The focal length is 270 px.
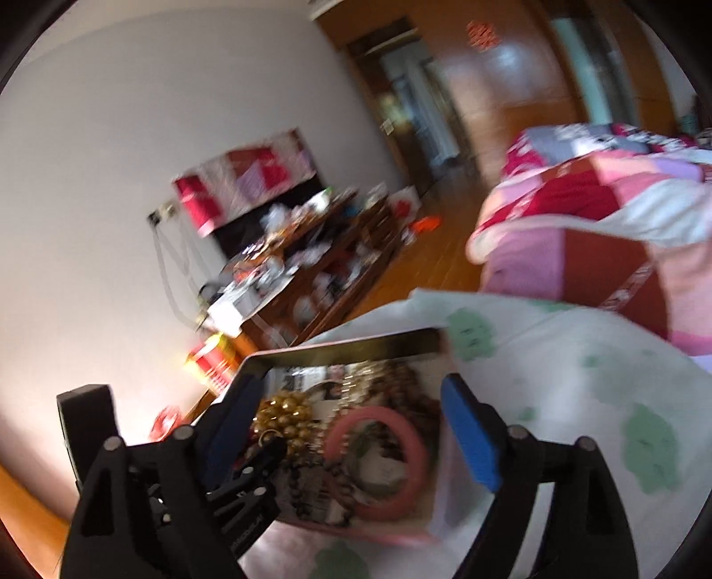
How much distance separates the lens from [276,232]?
52.32 inches

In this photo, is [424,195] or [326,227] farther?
[424,195]

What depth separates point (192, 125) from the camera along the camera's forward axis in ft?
3.96

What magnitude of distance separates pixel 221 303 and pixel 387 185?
2.16 m

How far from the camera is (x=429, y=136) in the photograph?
10.720ft

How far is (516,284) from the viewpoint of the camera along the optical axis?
352 millimetres

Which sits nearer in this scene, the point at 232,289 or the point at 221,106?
the point at 232,289

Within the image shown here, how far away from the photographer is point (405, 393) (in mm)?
171

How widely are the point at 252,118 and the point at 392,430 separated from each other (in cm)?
205.5

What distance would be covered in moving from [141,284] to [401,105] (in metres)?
3.53

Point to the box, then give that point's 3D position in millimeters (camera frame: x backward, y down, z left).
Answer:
[347, 352], at (-239, 43, 0)

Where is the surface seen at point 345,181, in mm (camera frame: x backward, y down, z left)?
(-2131, -1023, 20)

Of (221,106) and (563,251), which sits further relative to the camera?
(221,106)

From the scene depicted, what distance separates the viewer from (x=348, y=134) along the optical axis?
7.164 ft

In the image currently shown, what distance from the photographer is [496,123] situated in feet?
6.30

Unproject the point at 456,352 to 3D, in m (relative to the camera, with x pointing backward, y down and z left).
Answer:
(-0.219, 0.041, -0.093)

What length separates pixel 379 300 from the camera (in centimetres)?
153.2

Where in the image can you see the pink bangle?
(414, 450)

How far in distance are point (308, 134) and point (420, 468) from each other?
2.27 metres
